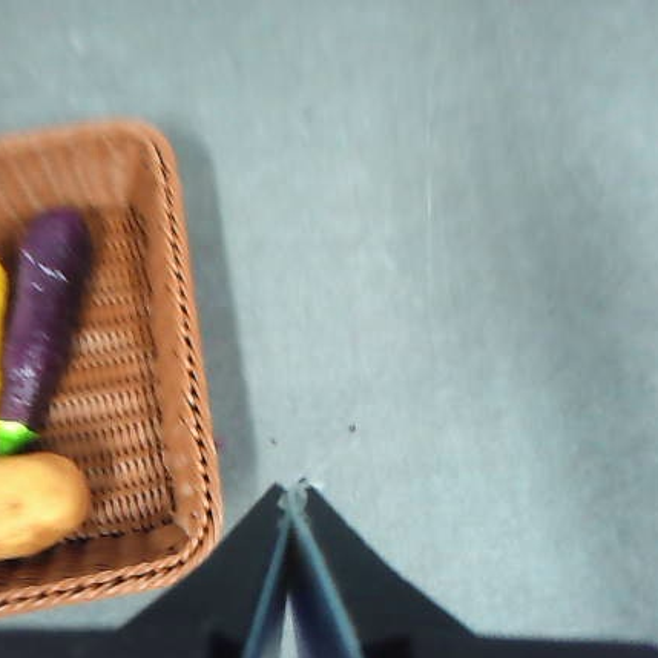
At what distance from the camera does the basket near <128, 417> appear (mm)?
439mm
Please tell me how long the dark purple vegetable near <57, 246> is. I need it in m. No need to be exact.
0.15m
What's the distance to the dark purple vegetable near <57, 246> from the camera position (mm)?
425mm
